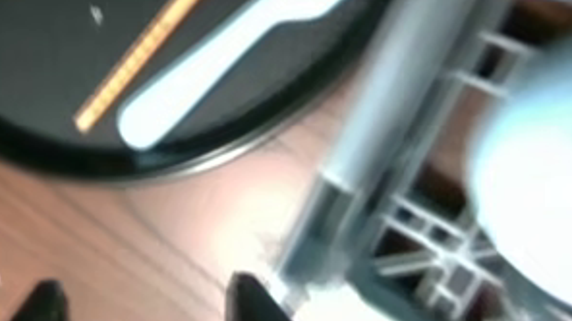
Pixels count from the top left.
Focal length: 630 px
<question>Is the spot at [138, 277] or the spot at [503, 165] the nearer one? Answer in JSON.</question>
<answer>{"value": "spot at [503, 165]"}</answer>
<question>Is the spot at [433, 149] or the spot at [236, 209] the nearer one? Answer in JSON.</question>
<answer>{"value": "spot at [433, 149]"}</answer>
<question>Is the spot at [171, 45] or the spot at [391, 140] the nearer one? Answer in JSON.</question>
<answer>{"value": "spot at [391, 140]"}</answer>
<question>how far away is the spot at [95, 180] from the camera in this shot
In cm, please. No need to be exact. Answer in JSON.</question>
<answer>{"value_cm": 29}</answer>
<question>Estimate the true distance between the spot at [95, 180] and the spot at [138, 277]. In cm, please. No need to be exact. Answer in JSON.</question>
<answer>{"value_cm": 6}</answer>
